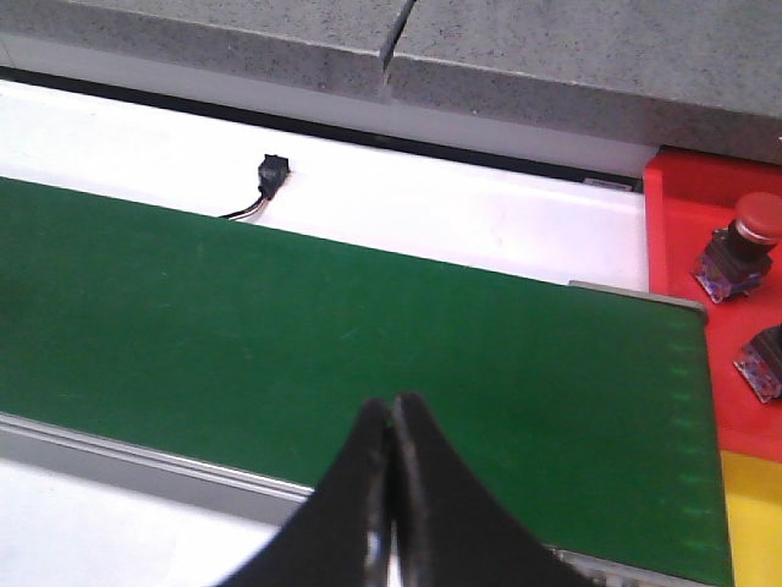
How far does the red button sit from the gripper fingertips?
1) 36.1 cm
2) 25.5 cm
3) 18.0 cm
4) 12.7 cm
1)

